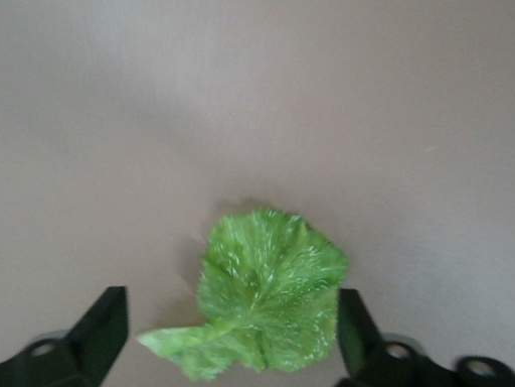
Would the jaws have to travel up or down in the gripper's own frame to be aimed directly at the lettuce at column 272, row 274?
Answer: down
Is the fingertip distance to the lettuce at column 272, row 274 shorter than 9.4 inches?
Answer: yep
